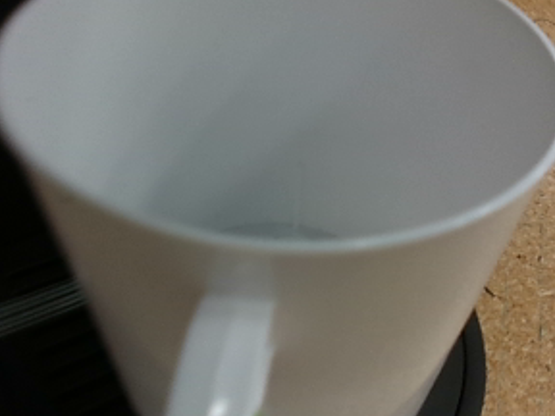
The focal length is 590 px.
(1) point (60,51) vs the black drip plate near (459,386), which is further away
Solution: black drip plate near (459,386)
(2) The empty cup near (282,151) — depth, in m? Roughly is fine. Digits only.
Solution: 0.13
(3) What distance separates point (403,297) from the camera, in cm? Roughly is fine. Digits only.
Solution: 6
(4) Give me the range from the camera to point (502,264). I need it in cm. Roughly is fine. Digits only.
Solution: 20
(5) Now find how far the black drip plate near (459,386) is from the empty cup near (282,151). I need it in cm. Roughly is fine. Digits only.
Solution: 7
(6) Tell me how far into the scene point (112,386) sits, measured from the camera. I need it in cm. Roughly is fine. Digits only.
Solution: 13
